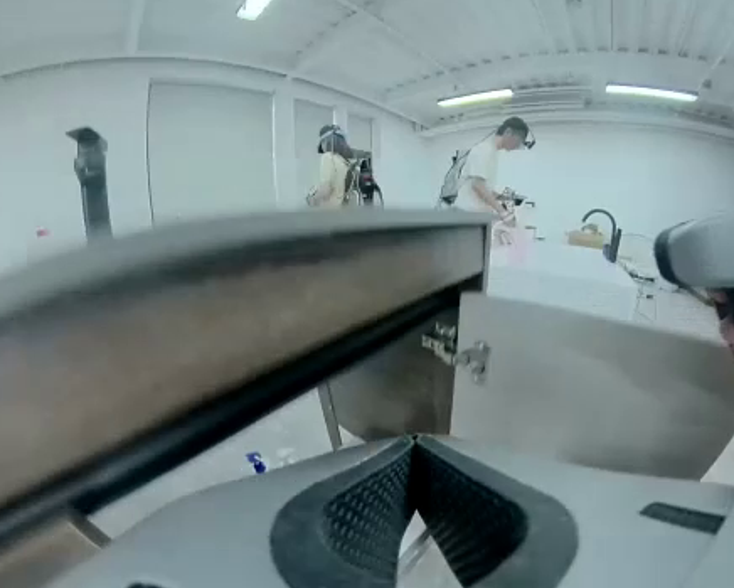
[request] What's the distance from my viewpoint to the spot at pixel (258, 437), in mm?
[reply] Approximately 887 mm
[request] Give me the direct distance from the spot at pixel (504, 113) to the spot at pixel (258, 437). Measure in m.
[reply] Approximately 5.223 m
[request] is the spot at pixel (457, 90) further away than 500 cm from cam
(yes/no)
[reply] No
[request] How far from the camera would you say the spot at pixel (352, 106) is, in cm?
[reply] Approximately 367.2 cm
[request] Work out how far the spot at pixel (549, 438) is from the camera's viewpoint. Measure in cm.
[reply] Approximately 23.3 cm
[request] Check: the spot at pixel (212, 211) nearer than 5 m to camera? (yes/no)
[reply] Yes
